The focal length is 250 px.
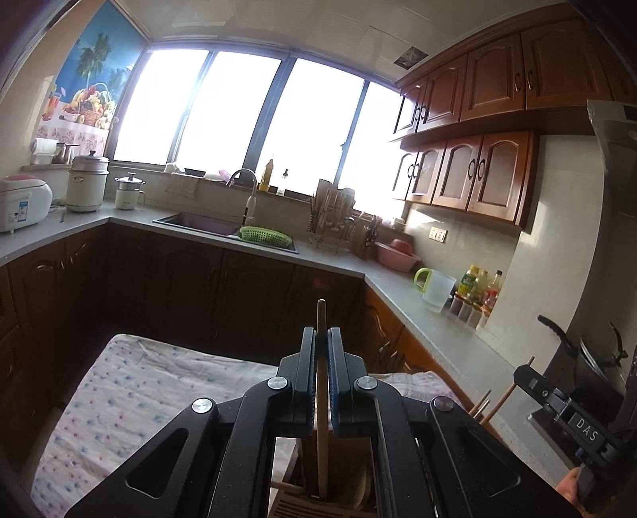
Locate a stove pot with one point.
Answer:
(597,371)

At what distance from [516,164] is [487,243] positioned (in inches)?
21.63

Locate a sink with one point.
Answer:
[199,223]

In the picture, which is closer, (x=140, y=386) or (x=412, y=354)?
(x=140, y=386)

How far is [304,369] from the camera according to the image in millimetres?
88

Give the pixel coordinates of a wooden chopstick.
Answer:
(321,399)

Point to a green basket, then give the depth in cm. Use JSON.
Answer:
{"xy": [265, 235], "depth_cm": 126.2}

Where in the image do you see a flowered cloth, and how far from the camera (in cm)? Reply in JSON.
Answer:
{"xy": [131, 391], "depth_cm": 27.6}

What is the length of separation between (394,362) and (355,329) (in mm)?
396

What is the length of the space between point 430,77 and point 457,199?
959 millimetres

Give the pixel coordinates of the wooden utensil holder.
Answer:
(295, 506)

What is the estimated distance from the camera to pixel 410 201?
149.9cm

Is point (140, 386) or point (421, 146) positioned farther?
point (421, 146)

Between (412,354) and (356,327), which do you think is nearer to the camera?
(412,354)

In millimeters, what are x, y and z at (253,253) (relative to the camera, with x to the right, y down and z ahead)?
(-330, -94, 1146)

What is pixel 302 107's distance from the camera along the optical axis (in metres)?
1.49

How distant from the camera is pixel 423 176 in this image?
4.635 ft

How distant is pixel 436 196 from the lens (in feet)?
4.08

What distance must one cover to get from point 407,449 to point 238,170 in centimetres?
174.3

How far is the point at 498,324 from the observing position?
0.77 metres

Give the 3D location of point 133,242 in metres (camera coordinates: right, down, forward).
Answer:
(-0.987, -0.157, 1.001)

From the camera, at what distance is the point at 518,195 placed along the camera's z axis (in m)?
0.70

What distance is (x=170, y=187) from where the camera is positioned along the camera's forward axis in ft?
4.75
